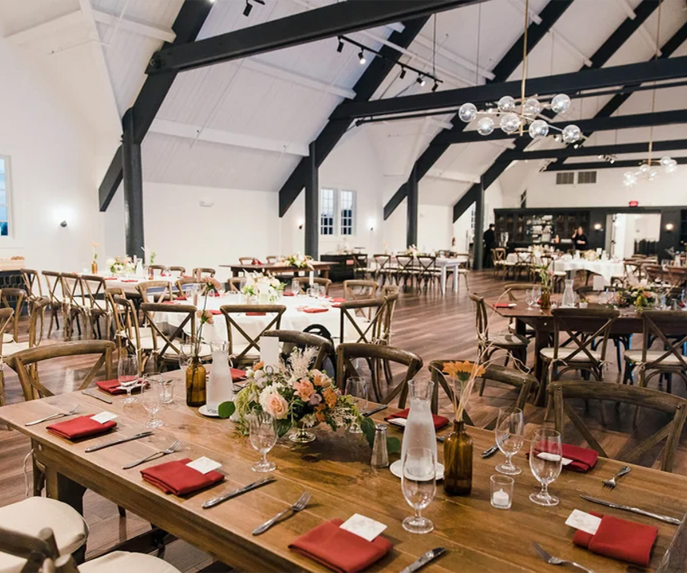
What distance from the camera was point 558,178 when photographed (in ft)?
71.4

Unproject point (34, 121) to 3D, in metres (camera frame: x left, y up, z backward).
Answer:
(5.41, 2.89, -10.17)

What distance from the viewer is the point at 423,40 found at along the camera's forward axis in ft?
38.9

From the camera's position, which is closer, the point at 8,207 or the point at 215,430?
the point at 215,430

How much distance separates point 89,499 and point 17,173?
866 cm

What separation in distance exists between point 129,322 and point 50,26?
630 cm

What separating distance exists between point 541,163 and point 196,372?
21.6 meters

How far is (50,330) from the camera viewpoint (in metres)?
7.76

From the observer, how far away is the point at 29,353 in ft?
8.98

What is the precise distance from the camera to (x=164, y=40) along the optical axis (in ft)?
30.5

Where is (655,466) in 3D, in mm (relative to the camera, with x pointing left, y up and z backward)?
(-1963, -1130, -3658)

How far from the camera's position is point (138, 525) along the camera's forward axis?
290 centimetres

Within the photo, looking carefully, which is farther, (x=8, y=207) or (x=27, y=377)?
(x=8, y=207)

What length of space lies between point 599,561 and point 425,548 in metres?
0.40

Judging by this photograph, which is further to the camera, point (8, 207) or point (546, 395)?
point (8, 207)

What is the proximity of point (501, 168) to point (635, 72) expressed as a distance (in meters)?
10.5

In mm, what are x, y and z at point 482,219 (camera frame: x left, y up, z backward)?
(-4871, 2330, -20297)

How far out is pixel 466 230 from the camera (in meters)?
22.5

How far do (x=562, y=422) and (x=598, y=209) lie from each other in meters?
20.5

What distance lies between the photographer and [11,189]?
10.0 m

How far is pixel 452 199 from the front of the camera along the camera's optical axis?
69.3 feet

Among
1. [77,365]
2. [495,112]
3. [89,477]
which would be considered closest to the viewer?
[89,477]

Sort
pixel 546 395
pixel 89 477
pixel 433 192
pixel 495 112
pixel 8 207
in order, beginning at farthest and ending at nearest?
pixel 433 192, pixel 8 207, pixel 495 112, pixel 546 395, pixel 89 477
